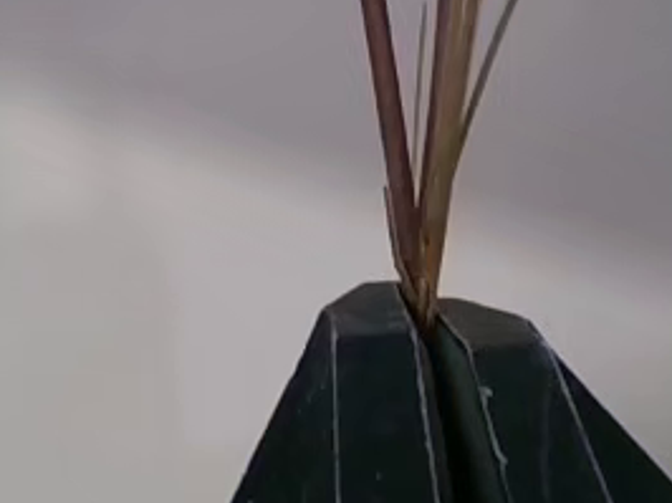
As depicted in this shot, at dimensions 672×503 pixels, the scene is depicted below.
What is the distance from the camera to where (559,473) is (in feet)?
0.222

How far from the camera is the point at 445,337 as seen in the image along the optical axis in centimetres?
8.1

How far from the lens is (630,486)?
0.223ft

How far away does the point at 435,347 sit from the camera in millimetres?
82

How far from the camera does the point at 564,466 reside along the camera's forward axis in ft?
0.224

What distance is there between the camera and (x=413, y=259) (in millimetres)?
100
